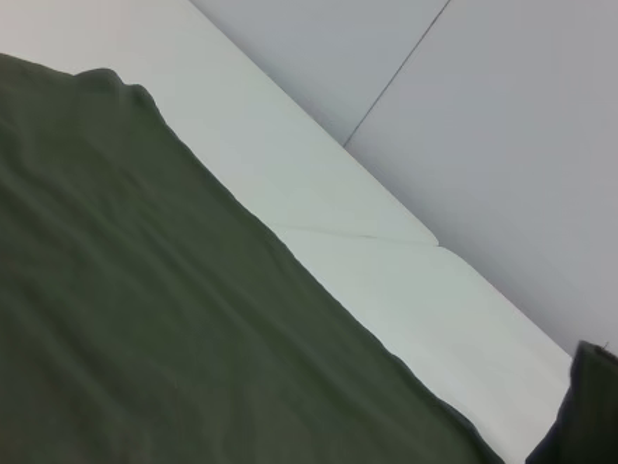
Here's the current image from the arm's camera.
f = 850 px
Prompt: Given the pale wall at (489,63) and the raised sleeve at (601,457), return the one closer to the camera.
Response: raised sleeve

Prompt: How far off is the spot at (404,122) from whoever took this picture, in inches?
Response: 39.2

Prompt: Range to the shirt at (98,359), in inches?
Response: 14.2

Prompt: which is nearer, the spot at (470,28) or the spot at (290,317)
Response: spot at (290,317)

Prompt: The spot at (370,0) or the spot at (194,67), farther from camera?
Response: spot at (370,0)

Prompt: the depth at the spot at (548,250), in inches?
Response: 35.5

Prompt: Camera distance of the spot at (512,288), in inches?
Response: 36.2

